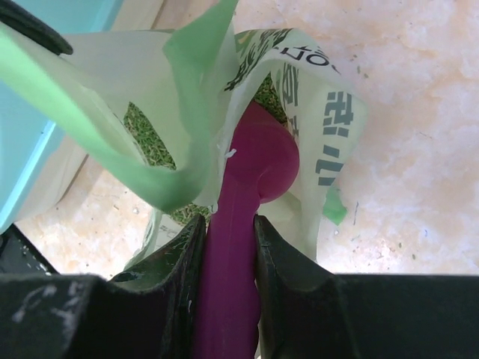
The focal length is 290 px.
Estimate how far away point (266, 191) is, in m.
0.16
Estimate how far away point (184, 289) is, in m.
0.08
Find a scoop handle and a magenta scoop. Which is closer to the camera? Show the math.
Scoop handle: pixel (228, 310), depth ≈ 9.4 cm
Magenta scoop: pixel (262, 186), depth ≈ 16.1 cm
Depths: 9.4 < 16.1
Closer to the camera: scoop handle
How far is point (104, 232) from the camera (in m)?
0.41
